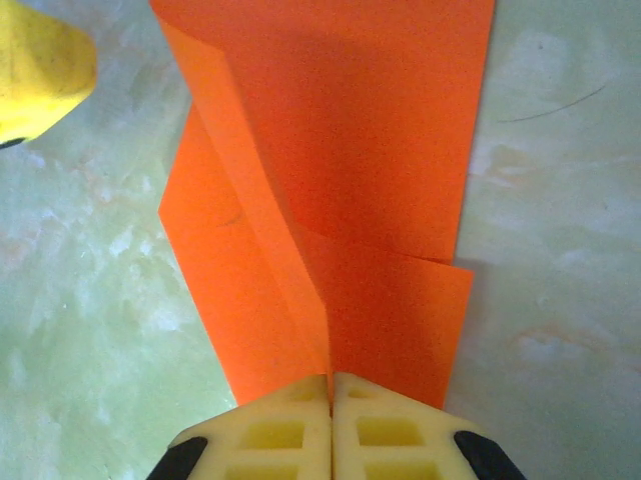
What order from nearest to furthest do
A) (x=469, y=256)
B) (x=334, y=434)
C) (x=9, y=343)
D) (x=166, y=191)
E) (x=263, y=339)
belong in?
(x=334, y=434) → (x=469, y=256) → (x=263, y=339) → (x=166, y=191) → (x=9, y=343)

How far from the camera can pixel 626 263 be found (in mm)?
77

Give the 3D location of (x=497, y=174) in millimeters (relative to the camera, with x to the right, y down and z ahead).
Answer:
(41, -15, 91)

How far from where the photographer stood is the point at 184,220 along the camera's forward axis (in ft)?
0.436

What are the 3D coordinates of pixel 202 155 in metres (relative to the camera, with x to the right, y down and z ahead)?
(-0.042, -0.029, 0.134)

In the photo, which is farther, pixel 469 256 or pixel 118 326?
pixel 118 326

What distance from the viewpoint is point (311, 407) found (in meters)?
0.073

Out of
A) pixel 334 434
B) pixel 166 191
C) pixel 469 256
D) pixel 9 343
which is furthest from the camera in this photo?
pixel 9 343

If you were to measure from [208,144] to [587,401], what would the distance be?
12.6 cm

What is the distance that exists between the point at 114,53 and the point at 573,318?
7.82 inches

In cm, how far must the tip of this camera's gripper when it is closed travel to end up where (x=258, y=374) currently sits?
2.6

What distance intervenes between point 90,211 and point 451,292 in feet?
0.483

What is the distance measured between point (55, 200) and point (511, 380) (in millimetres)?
192

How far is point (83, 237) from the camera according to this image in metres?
0.160

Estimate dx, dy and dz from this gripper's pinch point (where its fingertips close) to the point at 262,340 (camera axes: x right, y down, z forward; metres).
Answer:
(-0.019, -0.008, 0.018)

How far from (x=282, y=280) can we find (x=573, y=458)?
0.077 m

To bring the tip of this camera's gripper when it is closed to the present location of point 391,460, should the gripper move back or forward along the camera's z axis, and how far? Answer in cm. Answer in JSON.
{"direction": "back", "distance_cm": 3.5}

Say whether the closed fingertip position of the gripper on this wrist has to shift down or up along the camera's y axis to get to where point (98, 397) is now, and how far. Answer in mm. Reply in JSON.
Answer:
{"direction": "down", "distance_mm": 21}

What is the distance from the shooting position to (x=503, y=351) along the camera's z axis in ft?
0.276

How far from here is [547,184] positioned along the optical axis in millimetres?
85

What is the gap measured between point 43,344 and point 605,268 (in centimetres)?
19.7

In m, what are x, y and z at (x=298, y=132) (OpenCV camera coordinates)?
(-0.007, -0.032, 0.115)

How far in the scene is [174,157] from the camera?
0.142m

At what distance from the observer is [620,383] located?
7.4cm

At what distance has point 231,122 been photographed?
0.430ft

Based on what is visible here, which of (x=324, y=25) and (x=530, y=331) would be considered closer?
(x=530, y=331)
